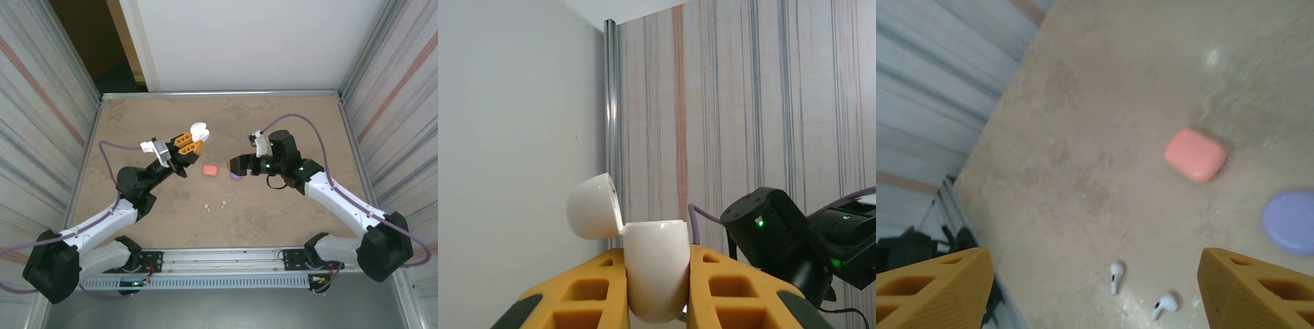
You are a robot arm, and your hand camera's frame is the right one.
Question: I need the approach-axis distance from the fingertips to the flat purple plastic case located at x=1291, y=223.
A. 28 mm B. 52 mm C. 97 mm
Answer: C. 97 mm

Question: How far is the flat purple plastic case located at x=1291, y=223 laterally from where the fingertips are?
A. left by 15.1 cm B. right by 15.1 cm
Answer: B. right by 15.1 cm

